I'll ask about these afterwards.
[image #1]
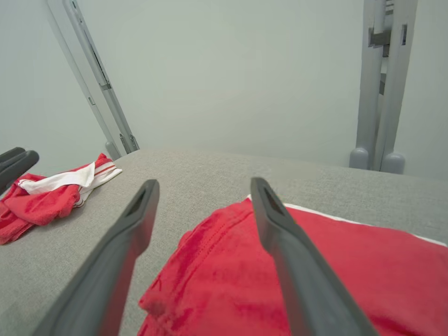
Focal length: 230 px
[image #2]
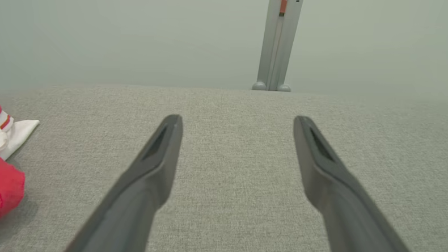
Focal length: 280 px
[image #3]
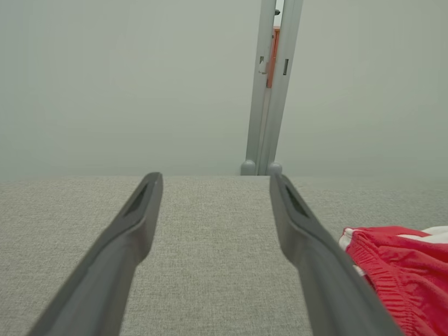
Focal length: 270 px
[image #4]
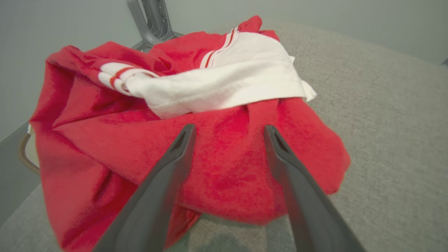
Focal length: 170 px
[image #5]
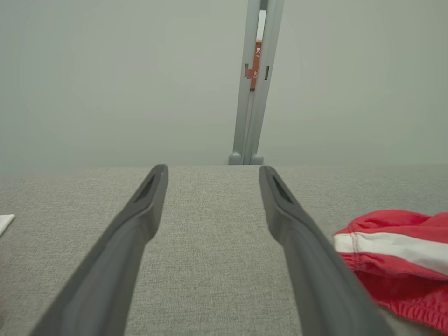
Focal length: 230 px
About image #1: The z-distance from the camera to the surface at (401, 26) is 43.3 centimeters.
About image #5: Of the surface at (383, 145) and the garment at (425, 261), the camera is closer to the garment at (425, 261).
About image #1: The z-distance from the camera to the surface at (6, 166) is 18.3 centimeters.
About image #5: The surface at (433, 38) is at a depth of 62.3 centimeters.
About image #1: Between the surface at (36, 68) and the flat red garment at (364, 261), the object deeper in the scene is the surface at (36, 68).
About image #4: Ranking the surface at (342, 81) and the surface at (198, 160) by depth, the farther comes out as the surface at (342, 81).
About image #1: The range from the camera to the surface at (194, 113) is 83.0 centimeters.
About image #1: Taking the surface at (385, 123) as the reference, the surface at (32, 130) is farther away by 27.4 centimeters.
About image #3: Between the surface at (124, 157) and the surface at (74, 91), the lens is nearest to the surface at (74, 91).
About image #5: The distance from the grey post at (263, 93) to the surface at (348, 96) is 25.1 centimeters.
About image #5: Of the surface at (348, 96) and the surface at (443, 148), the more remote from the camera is the surface at (443, 148).
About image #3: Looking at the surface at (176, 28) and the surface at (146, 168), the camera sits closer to the surface at (176, 28).
